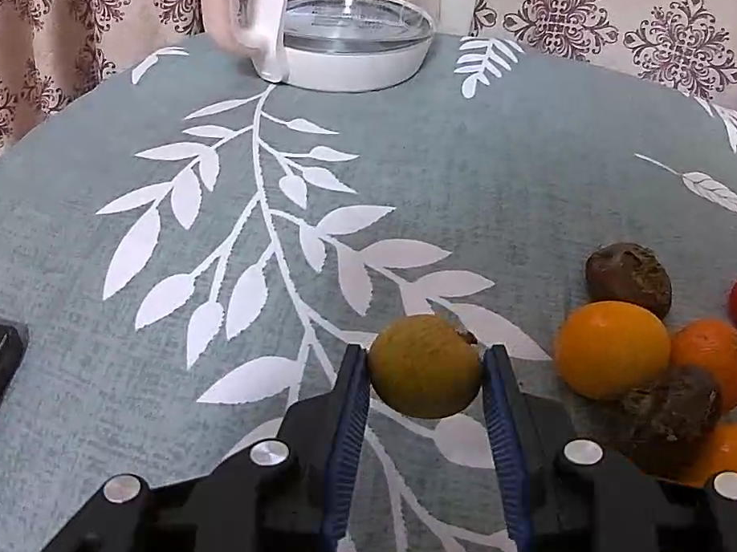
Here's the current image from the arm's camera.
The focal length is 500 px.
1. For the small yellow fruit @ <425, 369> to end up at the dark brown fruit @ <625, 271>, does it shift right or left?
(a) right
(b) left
a
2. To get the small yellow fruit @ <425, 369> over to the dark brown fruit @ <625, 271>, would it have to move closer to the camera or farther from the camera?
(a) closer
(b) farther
b
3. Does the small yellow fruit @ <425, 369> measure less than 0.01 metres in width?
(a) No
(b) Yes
a
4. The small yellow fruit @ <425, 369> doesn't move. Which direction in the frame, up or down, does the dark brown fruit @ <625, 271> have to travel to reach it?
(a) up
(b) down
b
